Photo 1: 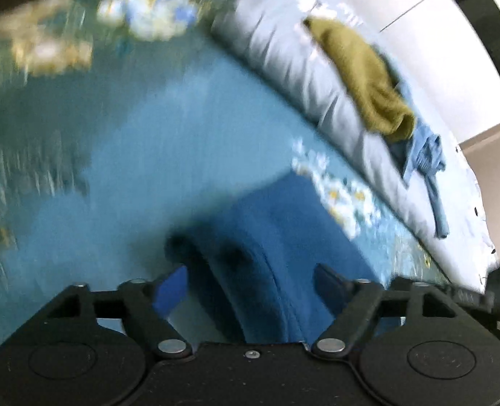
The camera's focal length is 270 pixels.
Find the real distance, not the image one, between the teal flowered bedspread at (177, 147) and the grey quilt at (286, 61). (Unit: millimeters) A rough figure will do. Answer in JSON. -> {"answer_mm": 240}
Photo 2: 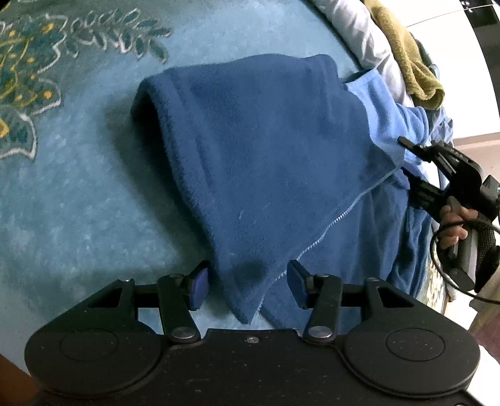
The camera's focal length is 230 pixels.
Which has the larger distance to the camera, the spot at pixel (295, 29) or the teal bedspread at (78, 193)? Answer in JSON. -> {"answer": "spot at pixel (295, 29)"}
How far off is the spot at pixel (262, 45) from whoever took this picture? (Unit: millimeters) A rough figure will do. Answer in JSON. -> {"answer_mm": 217}
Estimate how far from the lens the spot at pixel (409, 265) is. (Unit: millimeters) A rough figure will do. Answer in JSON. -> {"answer_mm": 332}
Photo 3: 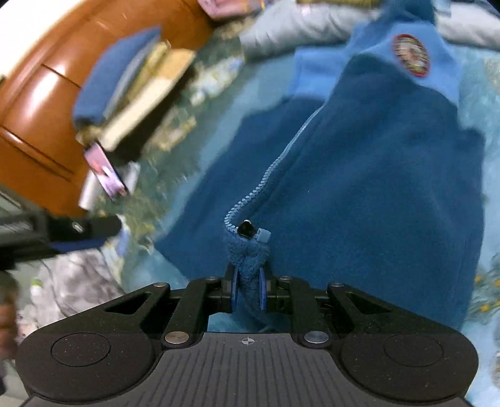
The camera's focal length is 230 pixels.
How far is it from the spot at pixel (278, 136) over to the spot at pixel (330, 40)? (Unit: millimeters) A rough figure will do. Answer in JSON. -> {"answer_mm": 295}
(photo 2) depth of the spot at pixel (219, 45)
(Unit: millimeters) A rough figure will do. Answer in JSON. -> {"answer_mm": 183}
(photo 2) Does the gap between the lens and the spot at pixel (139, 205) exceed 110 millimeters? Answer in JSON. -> {"answer": true}
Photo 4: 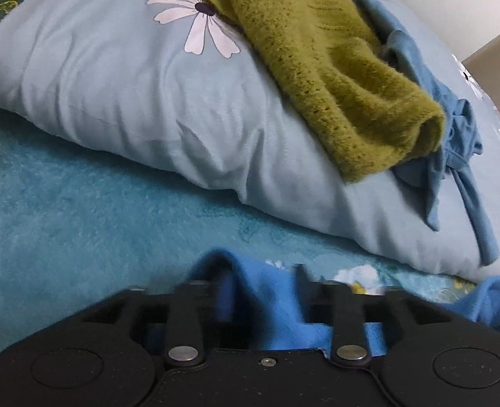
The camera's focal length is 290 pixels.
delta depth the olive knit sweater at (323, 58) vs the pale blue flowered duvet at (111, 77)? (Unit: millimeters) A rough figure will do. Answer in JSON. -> {"answer_mm": 81}
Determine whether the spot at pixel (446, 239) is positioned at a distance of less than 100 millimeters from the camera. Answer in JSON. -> {"answer": false}
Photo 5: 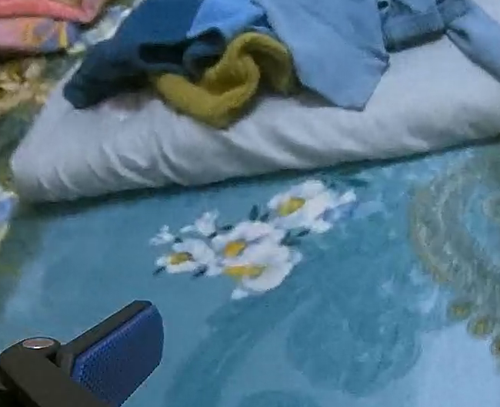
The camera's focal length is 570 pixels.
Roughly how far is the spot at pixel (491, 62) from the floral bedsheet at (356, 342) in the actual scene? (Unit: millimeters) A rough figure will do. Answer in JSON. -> {"answer_mm": 337}
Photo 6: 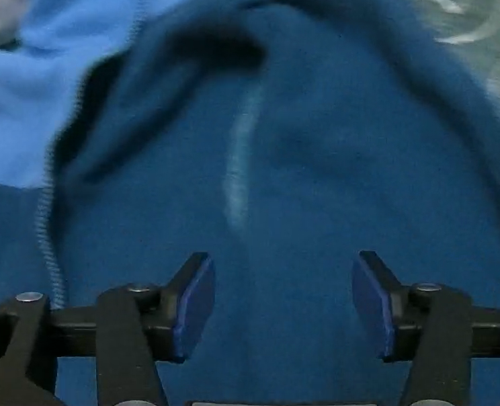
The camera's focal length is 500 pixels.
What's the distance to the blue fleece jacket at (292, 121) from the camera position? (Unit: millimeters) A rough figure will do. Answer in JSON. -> {"answer_mm": 260}
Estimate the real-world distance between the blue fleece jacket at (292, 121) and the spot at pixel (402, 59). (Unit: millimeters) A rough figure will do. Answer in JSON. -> {"answer_mm": 68}
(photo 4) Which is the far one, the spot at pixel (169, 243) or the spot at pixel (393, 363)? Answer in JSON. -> {"answer": "spot at pixel (169, 243)"}
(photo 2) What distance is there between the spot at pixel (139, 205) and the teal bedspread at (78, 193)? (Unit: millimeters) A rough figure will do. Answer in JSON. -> {"answer_mm": 42}
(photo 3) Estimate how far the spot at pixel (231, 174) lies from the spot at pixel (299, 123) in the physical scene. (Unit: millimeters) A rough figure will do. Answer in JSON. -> {"answer_mm": 112}
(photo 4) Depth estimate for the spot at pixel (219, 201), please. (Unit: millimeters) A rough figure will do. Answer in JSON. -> {"answer_mm": 248}
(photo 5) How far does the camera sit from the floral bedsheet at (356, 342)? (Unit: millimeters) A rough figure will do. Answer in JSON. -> {"answer_mm": 474}
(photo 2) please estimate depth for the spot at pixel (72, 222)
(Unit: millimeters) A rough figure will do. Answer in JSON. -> {"answer_mm": 110}
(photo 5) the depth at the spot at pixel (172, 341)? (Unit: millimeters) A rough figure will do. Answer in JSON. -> {"answer_mm": 551}
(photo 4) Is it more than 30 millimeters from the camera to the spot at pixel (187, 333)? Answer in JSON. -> {"answer": true}
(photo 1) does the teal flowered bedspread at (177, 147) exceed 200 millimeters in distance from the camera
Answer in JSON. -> {"answer": true}
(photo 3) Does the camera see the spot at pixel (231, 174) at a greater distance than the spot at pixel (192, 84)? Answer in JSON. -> {"answer": false}
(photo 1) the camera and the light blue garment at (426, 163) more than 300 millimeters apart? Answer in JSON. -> {"answer": true}
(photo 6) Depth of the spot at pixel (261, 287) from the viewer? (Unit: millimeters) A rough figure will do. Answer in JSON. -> {"answer_mm": 252}
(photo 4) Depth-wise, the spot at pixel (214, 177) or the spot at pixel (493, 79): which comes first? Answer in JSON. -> {"answer": "spot at pixel (214, 177)"}
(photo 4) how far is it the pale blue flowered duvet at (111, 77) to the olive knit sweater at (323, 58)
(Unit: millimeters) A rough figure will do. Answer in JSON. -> {"answer_mm": 191}
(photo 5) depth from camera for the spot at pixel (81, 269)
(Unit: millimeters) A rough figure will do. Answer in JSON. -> {"answer_mm": 672}
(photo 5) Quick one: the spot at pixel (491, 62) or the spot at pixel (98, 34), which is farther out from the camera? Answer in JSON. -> {"answer": "spot at pixel (98, 34)"}
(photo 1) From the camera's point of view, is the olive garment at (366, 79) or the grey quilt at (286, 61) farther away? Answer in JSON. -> {"answer": "olive garment"}
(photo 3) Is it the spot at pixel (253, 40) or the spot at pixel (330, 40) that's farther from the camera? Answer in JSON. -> {"answer": "spot at pixel (253, 40)"}
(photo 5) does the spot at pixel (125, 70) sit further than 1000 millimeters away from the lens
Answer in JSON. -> {"answer": false}
